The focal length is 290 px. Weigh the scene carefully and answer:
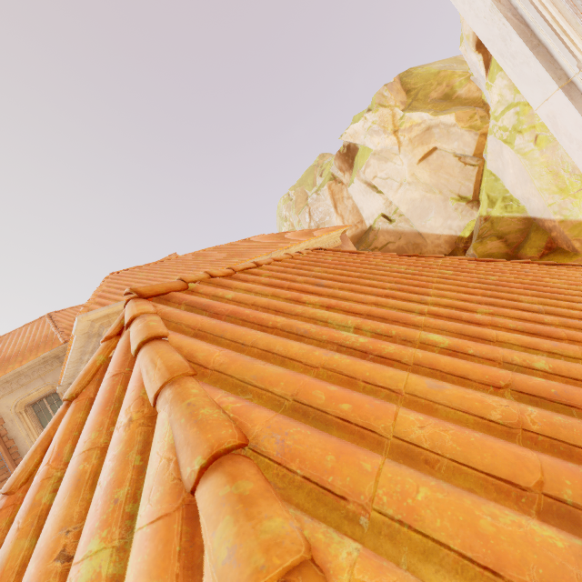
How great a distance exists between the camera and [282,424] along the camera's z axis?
932mm

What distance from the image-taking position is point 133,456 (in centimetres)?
100

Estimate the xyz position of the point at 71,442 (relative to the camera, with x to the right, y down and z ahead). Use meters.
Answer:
(-1.01, 0.70, 1.34)

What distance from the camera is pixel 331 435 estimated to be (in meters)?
0.92

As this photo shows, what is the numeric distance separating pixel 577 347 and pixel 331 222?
71.4 ft

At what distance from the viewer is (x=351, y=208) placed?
21.1 meters

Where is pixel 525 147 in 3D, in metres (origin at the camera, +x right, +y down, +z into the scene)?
(7.39, -4.52, 9.18)

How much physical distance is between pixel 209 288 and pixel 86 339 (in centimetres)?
596

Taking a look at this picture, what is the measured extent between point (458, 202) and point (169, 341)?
16.0 metres

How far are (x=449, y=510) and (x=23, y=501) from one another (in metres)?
1.71

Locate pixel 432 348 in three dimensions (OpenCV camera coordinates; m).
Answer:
(0.76, 0.31, 1.55)

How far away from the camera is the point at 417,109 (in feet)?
48.2

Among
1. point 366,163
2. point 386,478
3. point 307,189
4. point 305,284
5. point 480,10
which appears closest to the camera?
point 386,478

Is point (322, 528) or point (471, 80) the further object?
point (471, 80)

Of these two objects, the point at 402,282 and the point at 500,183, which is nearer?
the point at 402,282

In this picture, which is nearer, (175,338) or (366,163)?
(175,338)

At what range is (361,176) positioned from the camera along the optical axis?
18.8m

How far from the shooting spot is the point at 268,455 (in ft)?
2.75

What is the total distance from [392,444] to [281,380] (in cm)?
45

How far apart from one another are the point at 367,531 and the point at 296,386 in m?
0.51

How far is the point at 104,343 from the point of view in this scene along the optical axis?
1769 mm

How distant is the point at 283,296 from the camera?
90.4 inches

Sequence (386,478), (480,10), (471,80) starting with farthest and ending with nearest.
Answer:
(471,80)
(480,10)
(386,478)
